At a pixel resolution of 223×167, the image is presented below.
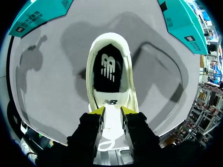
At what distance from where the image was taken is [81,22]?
15.7 centimetres

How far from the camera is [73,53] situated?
17.5 cm

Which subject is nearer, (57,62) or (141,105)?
(57,62)

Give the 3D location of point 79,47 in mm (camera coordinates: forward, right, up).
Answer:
(174, -93, 90)

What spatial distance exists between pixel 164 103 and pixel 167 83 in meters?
0.097

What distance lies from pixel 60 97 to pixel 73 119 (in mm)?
97

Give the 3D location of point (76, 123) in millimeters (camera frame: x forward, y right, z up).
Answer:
(217, -136, -159)

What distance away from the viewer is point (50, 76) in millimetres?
174

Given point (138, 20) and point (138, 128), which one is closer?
point (138, 128)

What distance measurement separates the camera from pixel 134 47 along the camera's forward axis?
19.6 cm

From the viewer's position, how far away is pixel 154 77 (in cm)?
22.5

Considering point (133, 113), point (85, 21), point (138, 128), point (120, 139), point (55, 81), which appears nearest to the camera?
point (138, 128)

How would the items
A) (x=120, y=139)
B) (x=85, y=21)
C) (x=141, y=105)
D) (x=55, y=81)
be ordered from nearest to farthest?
1. (x=85, y=21)
2. (x=55, y=81)
3. (x=141, y=105)
4. (x=120, y=139)

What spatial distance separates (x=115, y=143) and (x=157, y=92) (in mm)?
316

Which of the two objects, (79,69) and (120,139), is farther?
(120,139)

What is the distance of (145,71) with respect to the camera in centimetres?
21.6

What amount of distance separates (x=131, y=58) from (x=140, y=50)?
43 mm

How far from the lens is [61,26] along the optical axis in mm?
147

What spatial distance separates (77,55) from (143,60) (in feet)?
0.635

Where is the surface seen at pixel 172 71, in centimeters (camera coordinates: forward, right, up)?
(23.6, 25.4, 3.9)

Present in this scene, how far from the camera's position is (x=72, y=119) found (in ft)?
0.697

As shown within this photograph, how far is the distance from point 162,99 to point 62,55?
1.311ft

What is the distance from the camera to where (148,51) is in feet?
0.669
